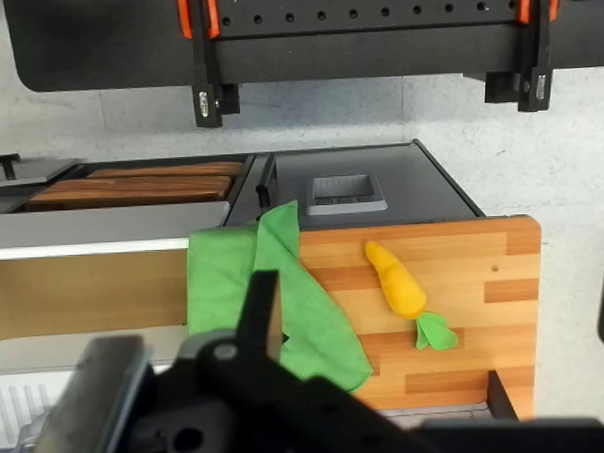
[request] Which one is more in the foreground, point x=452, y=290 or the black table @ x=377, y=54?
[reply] The black table @ x=377, y=54 sits closer.
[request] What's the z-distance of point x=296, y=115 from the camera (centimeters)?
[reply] 120.7 centimeters from the camera.
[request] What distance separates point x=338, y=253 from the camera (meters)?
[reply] Estimated at 0.705 meters.
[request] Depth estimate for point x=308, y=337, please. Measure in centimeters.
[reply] Estimated at 71.6 centimeters.
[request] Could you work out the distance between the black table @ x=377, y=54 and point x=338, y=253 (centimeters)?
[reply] They're about 27.4 centimeters apart.
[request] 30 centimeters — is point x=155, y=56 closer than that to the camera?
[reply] no
